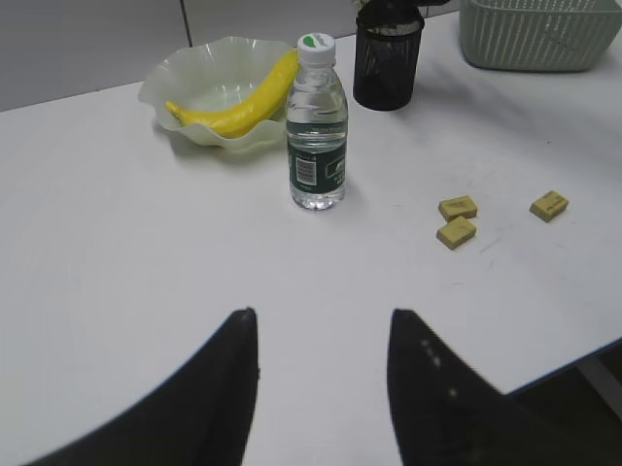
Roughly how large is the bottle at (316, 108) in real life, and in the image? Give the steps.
Physical span ≈ 17.0 cm
Edges: (316, 33), (316, 209)
Apparent span = 209 − 33 = 176 px
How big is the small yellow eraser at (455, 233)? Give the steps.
Physical span ≈ 3.4 cm
Edges: (442, 242), (470, 223)
Apparent span = √((470 − 442)² + (242 − 223)²) = 34 px
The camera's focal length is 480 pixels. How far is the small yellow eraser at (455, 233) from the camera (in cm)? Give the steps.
Distance = focal length × physical span ÷ apparent span = 480 × 3.4 ÷ 34 = 48.0 cm
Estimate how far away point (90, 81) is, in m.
0.648
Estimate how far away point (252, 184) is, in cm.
52.2
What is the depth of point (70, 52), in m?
0.615
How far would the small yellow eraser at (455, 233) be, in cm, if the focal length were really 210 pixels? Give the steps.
Distance = focal length × physical span ÷ apparent span = 210 × 3.4 ÷ 34 = 21.0 cm
